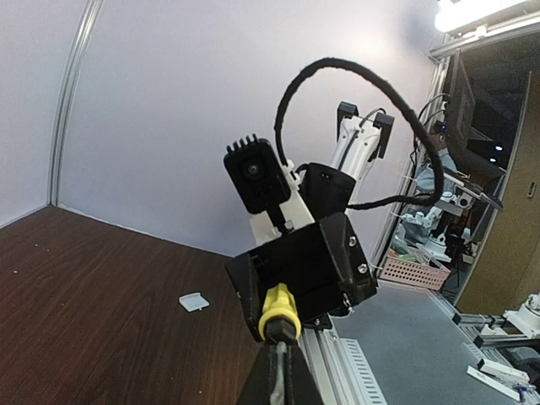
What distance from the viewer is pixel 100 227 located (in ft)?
2.112

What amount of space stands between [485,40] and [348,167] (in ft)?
1.692

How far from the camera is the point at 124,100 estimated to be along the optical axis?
659 millimetres

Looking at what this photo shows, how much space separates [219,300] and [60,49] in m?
0.774

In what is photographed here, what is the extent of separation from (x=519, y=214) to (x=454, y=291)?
1.371m

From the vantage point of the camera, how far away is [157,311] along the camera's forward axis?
0.436 meters

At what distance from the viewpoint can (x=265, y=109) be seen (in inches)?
27.56

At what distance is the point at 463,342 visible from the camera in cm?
56.9

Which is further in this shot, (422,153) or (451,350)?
(422,153)

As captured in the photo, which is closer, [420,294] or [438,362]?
[438,362]

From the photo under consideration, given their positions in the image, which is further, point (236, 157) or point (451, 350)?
point (451, 350)

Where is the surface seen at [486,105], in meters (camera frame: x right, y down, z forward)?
(3.506, -1.775, 3.666)

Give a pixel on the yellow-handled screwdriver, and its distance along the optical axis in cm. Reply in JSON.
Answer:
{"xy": [278, 308], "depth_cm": 11.9}

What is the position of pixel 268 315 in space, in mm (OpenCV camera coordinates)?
(-4, 45, 118)

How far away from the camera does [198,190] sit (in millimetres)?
738

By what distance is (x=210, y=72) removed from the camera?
66.3 cm

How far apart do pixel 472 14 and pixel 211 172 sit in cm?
77.4

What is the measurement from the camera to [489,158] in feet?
12.701
